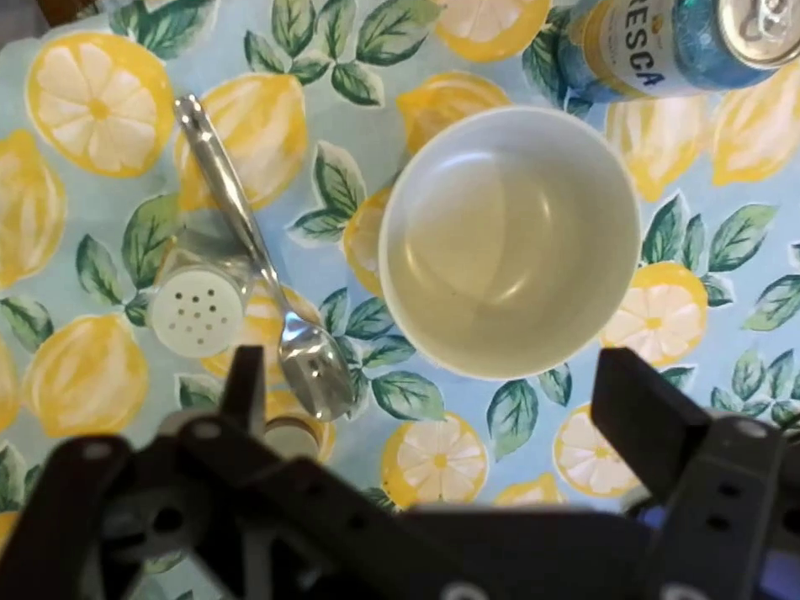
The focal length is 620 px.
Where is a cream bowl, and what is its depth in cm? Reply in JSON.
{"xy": [508, 247], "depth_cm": 37.9}
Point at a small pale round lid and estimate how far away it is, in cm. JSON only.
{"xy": [292, 438], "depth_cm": 38.8}
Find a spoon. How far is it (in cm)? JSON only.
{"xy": [232, 188], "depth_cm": 35.1}
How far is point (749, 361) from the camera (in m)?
0.438
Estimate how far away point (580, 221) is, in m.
0.360
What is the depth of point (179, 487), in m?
0.112
